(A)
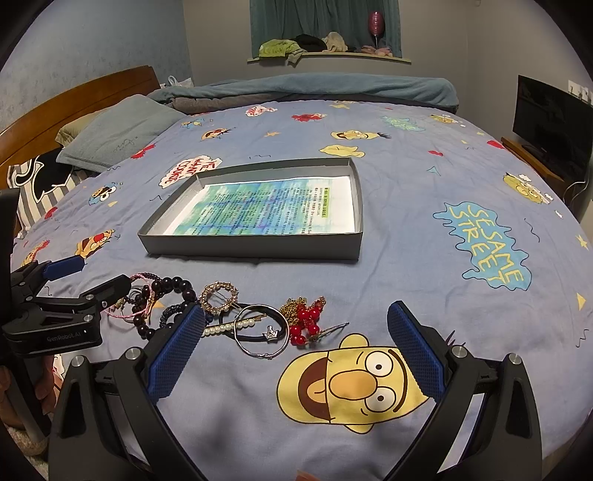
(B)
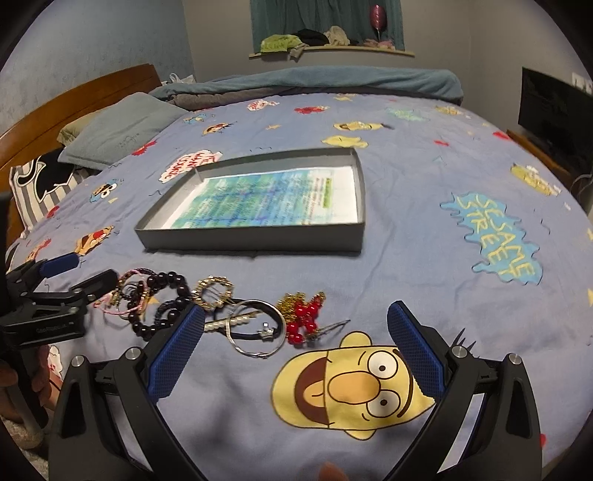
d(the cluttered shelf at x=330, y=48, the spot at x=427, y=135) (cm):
193.0
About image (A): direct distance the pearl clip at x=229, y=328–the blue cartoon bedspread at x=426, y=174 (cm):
40.0
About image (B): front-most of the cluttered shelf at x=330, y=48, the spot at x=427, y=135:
spot at x=427, y=135
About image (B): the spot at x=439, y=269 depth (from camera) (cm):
18.5
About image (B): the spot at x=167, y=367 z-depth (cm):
6.6
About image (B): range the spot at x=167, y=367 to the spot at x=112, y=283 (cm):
13.4
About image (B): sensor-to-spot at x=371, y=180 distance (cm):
30.6
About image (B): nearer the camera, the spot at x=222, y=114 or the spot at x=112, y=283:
spot at x=112, y=283
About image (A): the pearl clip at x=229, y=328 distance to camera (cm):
18.7
